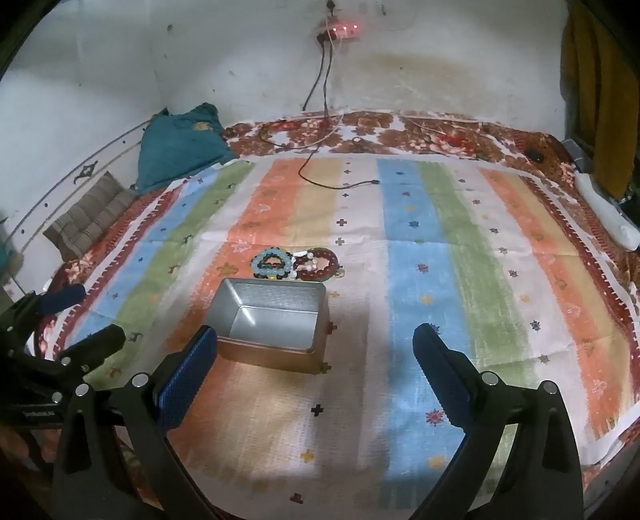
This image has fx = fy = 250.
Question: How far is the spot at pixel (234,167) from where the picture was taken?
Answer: 745mm

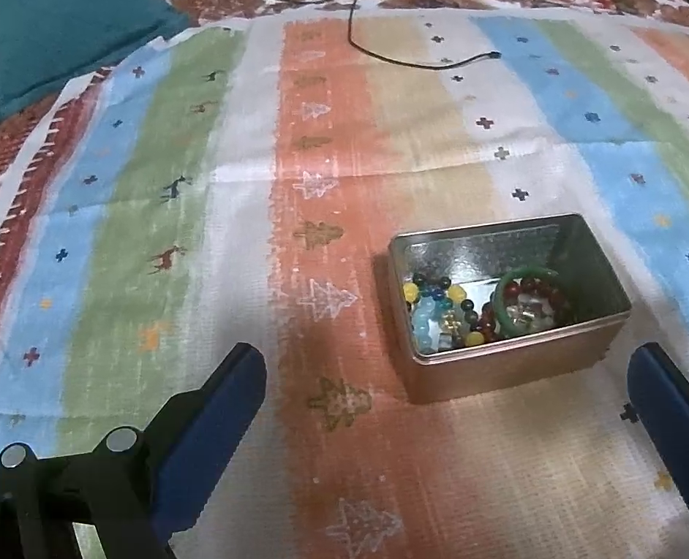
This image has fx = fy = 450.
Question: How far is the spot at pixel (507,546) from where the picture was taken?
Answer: 214mm

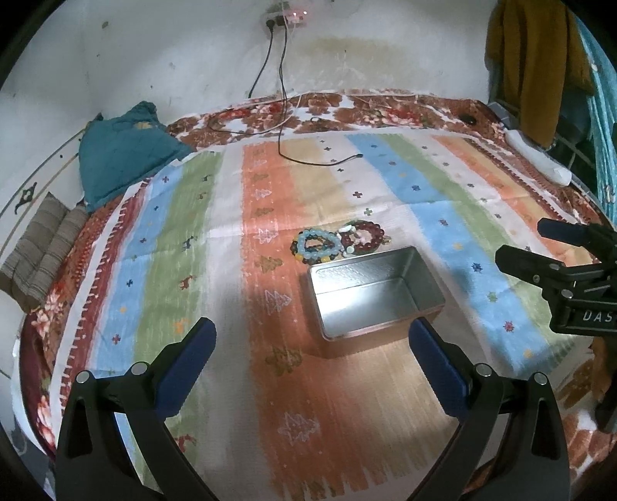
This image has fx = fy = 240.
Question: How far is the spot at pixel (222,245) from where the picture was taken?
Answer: 382mm

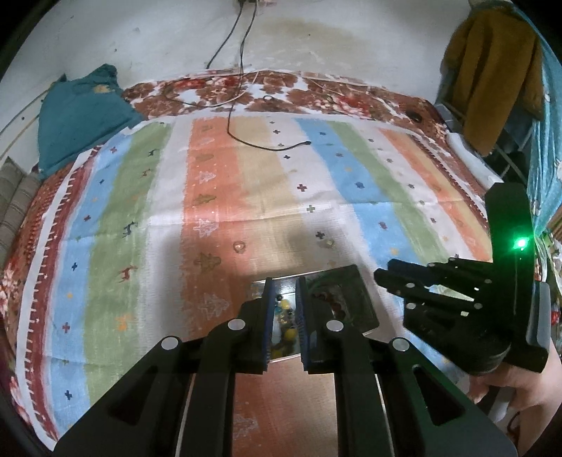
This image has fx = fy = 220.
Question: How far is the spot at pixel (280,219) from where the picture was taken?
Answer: 377mm

